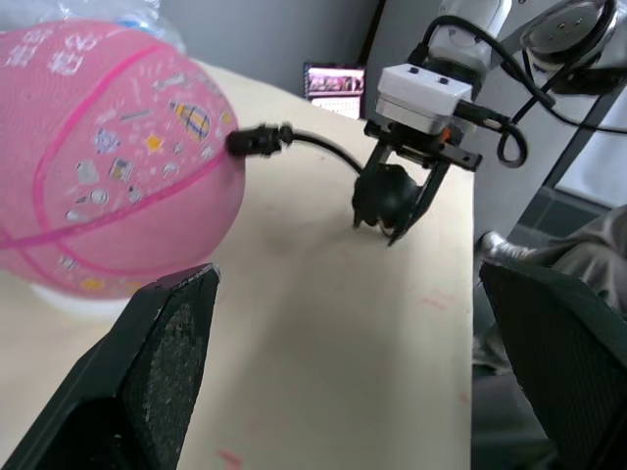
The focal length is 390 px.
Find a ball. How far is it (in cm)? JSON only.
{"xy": [122, 183], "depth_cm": 18.8}
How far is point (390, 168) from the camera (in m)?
0.311
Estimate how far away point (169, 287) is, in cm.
7.5
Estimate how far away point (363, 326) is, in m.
0.311
